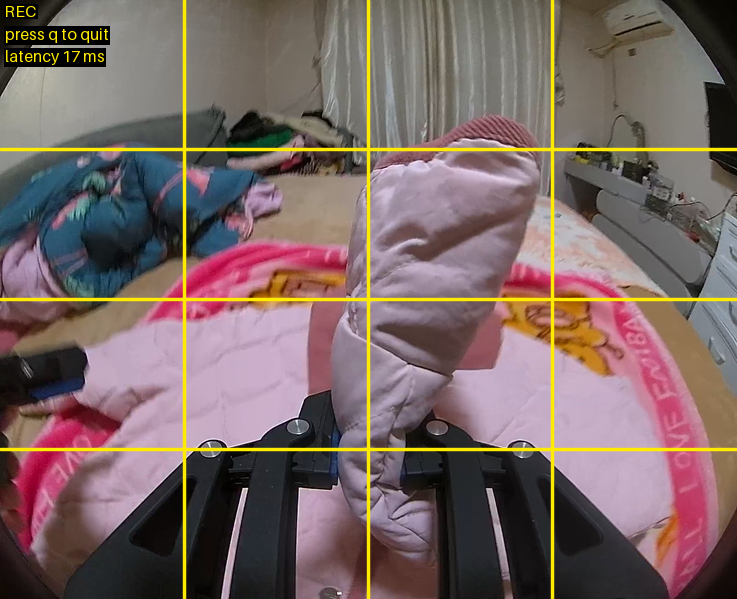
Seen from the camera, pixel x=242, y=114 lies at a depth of 77 inches.
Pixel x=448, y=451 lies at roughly 3 inches from the camera.
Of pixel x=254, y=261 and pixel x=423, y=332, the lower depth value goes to pixel x=423, y=332.
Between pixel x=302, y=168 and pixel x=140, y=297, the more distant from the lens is pixel x=302, y=168.
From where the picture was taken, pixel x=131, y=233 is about 21 inches away.
